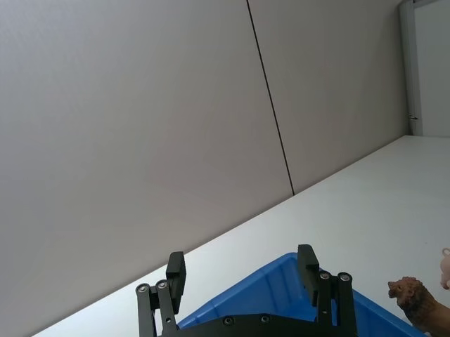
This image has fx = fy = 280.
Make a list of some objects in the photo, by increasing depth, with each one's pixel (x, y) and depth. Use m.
brown bear figurine: [427, 314]; 0.261 m
blue plastic bin: [276, 288]; 0.350 m

